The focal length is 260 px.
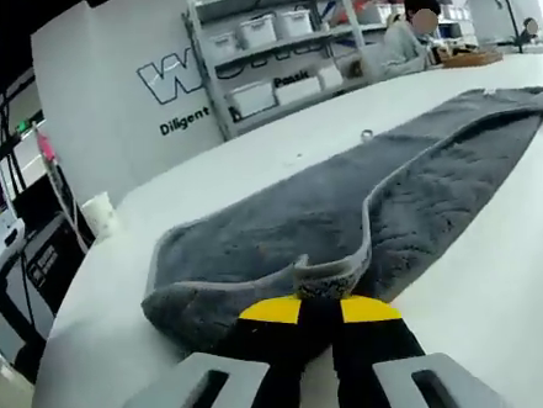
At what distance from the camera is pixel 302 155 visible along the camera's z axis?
0.454 metres

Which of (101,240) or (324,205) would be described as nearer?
(324,205)

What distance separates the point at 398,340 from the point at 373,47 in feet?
6.142

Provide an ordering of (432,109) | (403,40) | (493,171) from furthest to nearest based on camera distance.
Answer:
(403,40)
(432,109)
(493,171)

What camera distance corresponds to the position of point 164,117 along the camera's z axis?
233.3 centimetres

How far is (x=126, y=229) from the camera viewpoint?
1.581ft

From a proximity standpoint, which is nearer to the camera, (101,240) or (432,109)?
(432,109)

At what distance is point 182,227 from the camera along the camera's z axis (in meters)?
0.331

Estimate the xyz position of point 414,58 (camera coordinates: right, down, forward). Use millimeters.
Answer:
(797, -834, 1162)

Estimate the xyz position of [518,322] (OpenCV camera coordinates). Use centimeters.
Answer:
(12.0, 6.7, 7.7)

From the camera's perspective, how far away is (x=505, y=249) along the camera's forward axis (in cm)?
11.7

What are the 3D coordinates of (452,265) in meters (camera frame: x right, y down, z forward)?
(0.113, 0.043, 0.134)

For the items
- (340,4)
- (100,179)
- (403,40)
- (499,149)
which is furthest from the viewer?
(340,4)

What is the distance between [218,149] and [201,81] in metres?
1.860

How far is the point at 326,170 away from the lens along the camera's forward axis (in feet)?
1.091

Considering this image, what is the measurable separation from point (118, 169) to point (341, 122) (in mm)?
2377

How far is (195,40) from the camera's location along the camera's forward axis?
2.120 meters

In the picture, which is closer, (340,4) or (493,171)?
(493,171)

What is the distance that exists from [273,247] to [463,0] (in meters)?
5.319

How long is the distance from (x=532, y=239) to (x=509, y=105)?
332 mm

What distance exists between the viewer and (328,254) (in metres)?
0.187

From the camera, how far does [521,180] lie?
0.155m

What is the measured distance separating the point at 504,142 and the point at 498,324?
0.759ft
